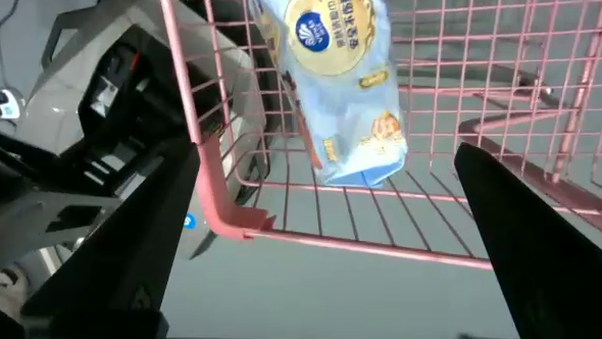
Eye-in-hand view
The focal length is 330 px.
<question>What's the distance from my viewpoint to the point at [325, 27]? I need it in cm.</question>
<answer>Around 21.5 cm.</answer>
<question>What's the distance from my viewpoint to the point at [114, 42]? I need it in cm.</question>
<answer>Around 76.4 cm.</answer>
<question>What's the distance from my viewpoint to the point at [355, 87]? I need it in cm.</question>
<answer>Around 22.5 cm.</answer>
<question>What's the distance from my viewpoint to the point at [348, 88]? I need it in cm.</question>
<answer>Around 22.6 cm.</answer>
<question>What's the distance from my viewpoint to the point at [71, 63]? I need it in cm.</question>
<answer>Around 78.0 cm.</answer>
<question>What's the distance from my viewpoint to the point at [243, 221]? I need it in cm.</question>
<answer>Around 27.2 cm.</answer>
